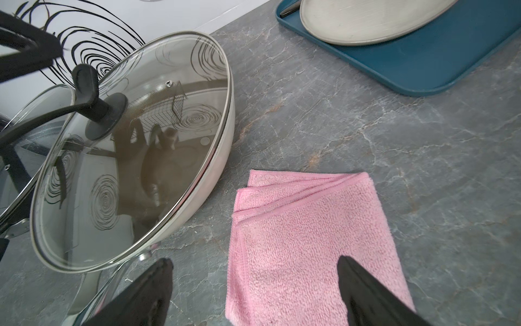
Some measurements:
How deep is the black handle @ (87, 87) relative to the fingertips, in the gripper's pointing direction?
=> 5.6 in
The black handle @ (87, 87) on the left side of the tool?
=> yes
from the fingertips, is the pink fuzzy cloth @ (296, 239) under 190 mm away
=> yes
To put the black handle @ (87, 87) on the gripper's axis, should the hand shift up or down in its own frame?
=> up
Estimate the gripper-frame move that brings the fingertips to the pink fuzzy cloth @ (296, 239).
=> right: 1.6 in, down: 2.4 in, forward: 2.8 in
